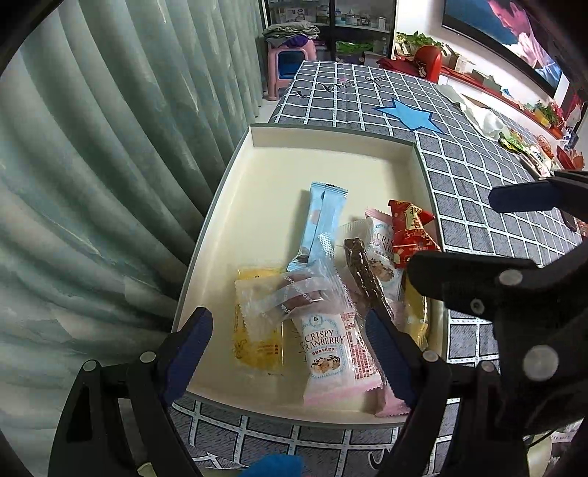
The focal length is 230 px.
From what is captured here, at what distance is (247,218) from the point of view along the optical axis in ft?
0.736

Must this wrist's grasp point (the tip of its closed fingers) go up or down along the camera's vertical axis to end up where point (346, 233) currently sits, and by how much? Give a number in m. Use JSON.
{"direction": "up", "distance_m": 0.050}

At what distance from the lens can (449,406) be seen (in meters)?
0.129

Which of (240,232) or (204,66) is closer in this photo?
(240,232)

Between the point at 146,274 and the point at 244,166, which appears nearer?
the point at 244,166

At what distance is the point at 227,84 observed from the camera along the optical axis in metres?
0.692

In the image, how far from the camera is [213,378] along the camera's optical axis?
0.160 m

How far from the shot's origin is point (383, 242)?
6.88 inches

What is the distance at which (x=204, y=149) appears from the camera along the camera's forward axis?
63.5cm

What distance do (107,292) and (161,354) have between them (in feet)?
1.446

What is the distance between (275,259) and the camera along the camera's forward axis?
0.203 m

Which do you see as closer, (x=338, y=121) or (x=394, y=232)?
(x=394, y=232)

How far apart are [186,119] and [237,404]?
0.660 meters

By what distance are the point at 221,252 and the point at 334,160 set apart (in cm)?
16.7

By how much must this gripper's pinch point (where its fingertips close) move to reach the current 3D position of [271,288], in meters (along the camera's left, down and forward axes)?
(0.014, -0.005, 0.042)

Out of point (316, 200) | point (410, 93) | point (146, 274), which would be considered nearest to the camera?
point (316, 200)

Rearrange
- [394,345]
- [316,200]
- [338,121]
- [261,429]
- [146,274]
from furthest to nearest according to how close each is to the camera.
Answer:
1. [146,274]
2. [338,121]
3. [316,200]
4. [261,429]
5. [394,345]

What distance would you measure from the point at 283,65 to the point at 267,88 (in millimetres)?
198

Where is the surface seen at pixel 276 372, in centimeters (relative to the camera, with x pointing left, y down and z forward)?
(0.9, 9.0, 15.0)

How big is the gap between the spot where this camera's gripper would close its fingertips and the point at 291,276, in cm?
4.8

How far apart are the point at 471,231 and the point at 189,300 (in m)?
0.305

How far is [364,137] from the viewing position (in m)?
0.232

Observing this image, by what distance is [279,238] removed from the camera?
212 mm

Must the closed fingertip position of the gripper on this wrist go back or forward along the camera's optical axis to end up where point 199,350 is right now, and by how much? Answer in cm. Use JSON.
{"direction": "back", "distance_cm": 4.3}

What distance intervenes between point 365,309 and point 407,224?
3.02 inches

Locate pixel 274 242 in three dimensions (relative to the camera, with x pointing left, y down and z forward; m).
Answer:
(0.013, -0.007, 0.210)

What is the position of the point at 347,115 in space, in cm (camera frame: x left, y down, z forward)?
(-9.2, -21.2, 30.0)
